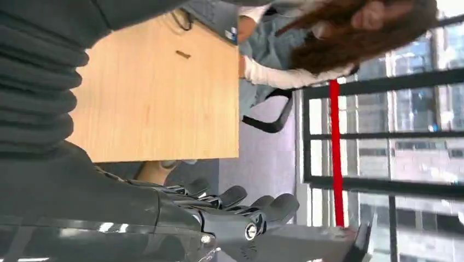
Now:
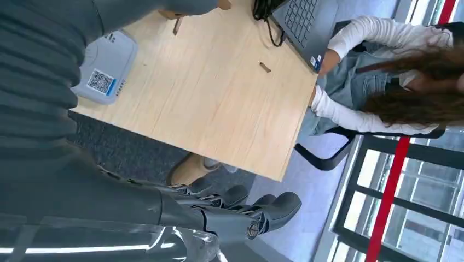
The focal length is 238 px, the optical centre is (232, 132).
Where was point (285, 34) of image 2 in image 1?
[192, 15]
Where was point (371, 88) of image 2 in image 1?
[293, 46]
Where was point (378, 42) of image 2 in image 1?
[284, 2]
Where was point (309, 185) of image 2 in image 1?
[271, 150]
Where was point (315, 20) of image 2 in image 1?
out of view
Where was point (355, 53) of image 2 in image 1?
[269, 17]
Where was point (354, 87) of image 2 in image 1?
[279, 49]
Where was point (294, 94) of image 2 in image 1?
[222, 71]
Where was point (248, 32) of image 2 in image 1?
[152, 24]
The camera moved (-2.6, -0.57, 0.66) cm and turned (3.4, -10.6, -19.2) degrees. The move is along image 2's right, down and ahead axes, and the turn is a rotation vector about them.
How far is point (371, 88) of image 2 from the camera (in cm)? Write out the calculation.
Match in image 1: (293, 46)
Lens distortion: small
Corrected for the turn = (293, 46) rotated by (-3.4, 10.6, 19.2) degrees = (365, 89)
Disparity in x = 365 - 371 = -6 px, too small to triangulate
Depth ≈ 86.4 cm
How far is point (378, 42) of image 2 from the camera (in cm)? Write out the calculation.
Match in image 1: (284, 2)
Lens distortion: small
Corrected for the turn = (284, 2) rotated by (-3.4, 10.6, 19.2) degrees = (370, 43)
Disparity in x = 370 - 378 = -8 px, too small to triangulate
Depth ≈ 88.3 cm
